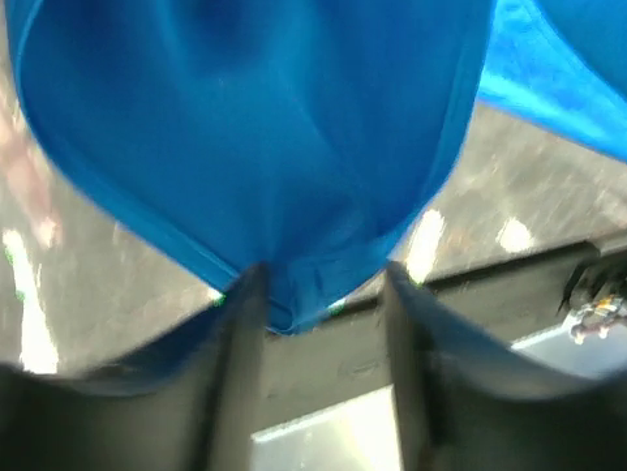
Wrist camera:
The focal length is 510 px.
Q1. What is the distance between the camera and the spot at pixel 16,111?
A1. 0.188 m

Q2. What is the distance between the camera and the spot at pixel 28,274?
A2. 0.236 m

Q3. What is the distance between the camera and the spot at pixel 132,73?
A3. 0.185 m

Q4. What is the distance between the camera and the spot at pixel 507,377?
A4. 0.071 m

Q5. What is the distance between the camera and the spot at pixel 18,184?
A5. 0.206 m

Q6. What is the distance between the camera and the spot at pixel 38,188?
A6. 0.211 m

